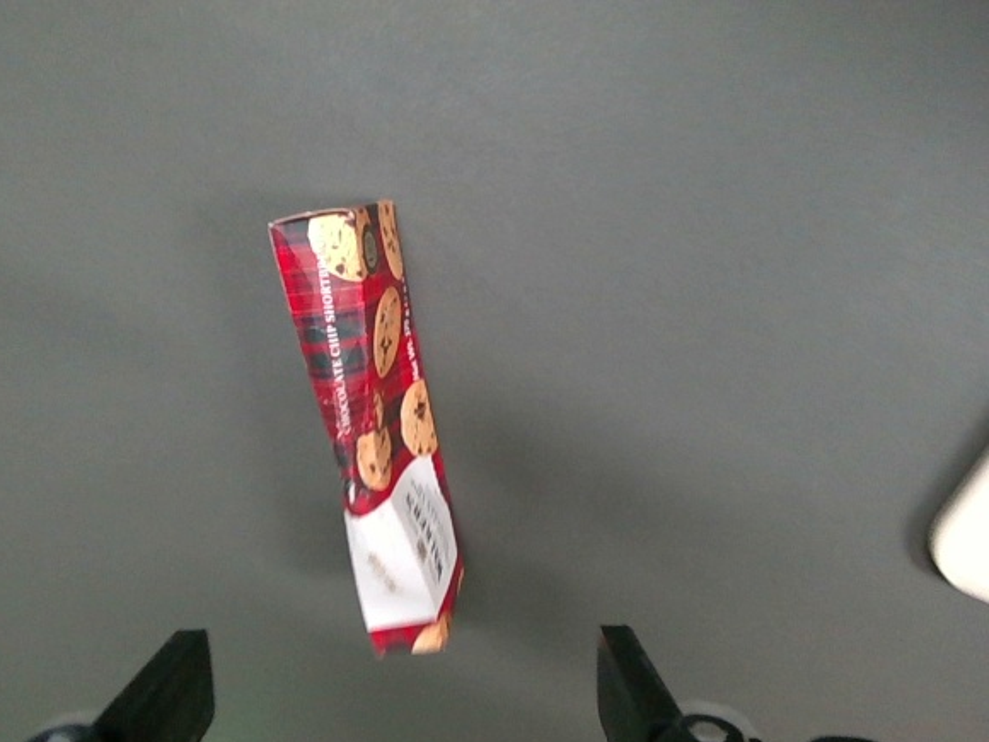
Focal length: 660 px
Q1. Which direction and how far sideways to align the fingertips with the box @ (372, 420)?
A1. The left-right offset of the box @ (372, 420) with respect to the end effector is 2.5 cm to the left.

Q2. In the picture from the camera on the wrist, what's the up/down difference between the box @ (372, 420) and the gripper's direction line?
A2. Measured in the wrist cam image, the box @ (372, 420)'s vertical distance from the end effector's aim line is 2.2 cm up.

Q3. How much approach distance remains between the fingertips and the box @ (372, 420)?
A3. In the gripper's forward direction, the gap from the tips to the box @ (372, 420) measures 17.9 cm.

